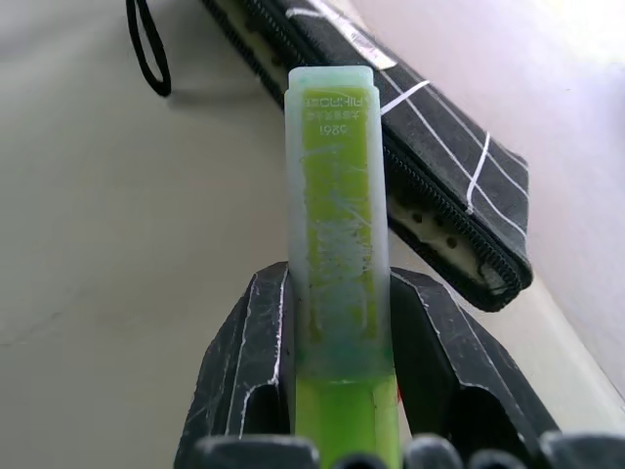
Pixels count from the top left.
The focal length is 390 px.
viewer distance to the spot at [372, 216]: 9 cm.
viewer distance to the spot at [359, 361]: 8 cm.
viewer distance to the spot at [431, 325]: 7 cm.
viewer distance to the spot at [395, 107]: 14 cm.
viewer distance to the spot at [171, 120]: 17 cm.
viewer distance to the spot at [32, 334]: 13 cm.
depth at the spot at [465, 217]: 13 cm.
